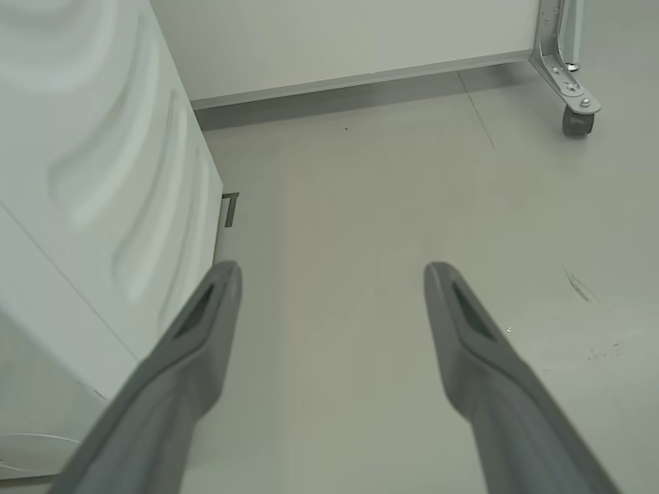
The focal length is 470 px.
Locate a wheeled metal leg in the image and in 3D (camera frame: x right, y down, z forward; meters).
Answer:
[566,72], at (0.409, -0.303, 0.834)

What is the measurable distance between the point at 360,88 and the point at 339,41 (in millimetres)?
192

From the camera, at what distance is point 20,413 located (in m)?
0.353

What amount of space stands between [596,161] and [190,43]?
0.686m

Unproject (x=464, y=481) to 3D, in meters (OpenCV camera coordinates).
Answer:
(0.131, 0.227, 0.448)

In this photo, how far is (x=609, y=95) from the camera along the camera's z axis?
87.1cm

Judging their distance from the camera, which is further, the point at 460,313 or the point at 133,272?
the point at 133,272

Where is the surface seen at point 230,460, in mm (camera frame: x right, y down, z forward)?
(-108, 228, 488)

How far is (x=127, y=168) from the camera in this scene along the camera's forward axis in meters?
0.444

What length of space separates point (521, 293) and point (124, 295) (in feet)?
1.518

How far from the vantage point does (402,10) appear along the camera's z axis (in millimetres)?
786

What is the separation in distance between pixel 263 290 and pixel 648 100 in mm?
754

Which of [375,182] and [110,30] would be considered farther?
[375,182]

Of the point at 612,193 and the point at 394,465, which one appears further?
the point at 612,193

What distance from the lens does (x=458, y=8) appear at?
790mm

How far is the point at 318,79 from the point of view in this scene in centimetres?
85.9

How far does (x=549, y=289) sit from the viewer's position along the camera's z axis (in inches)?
23.44

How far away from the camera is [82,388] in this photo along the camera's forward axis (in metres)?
0.334
